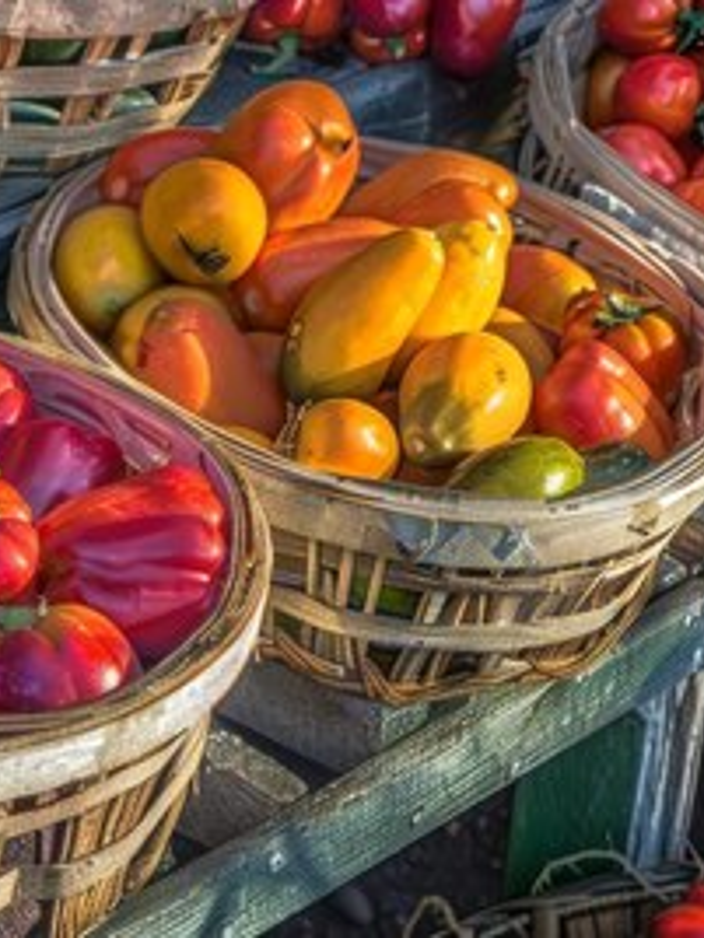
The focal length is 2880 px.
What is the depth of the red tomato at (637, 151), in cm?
350.0
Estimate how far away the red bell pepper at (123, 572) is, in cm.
241.0
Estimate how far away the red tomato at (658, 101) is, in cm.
357.8
